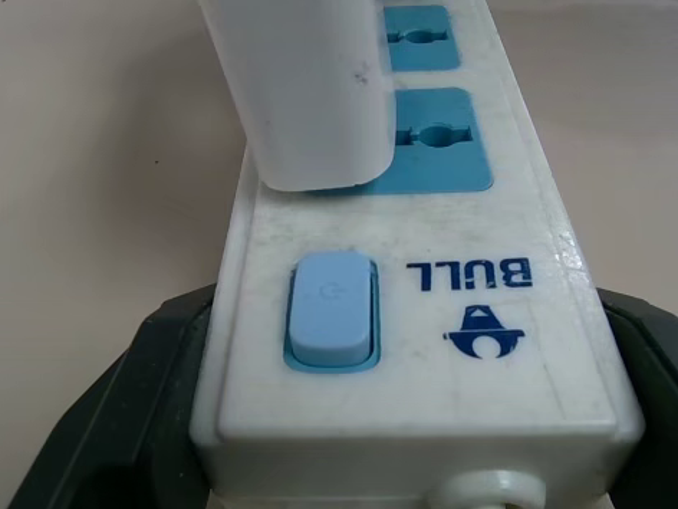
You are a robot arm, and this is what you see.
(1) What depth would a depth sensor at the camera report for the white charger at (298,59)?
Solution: 0.075 m
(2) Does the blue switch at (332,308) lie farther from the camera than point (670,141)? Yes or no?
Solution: no
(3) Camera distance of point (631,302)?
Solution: 0.082 m
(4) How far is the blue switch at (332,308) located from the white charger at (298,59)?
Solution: 0.033 m
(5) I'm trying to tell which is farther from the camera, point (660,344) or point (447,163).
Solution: point (447,163)
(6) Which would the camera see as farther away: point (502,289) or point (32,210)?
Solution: point (32,210)
